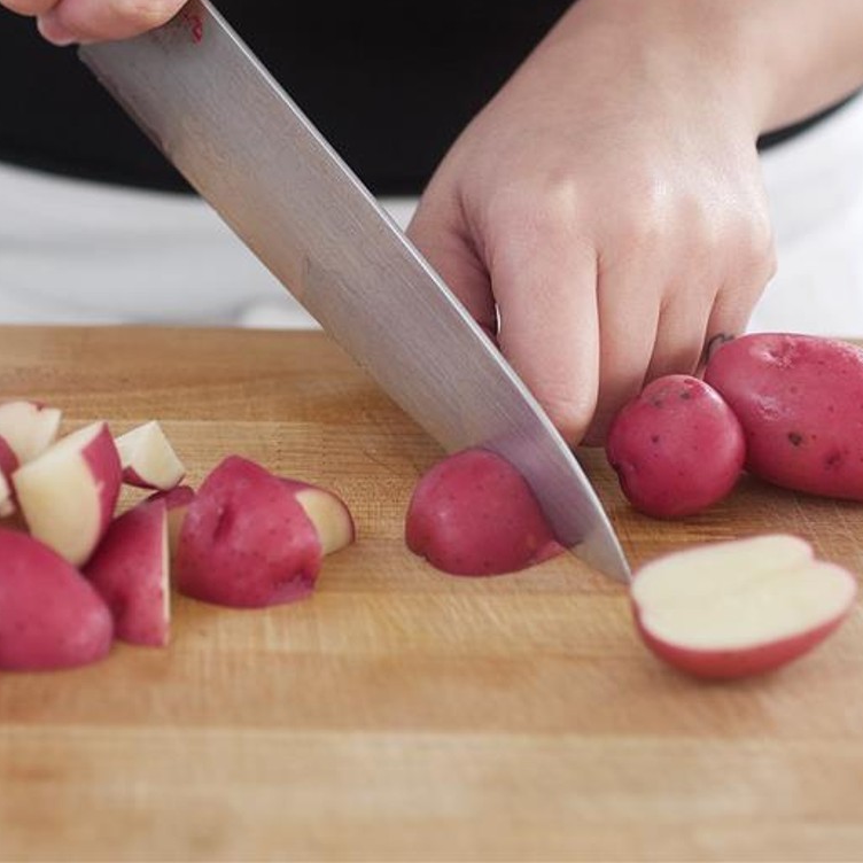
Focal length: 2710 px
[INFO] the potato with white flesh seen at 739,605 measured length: 52 mm
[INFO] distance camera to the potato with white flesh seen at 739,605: 632 mm
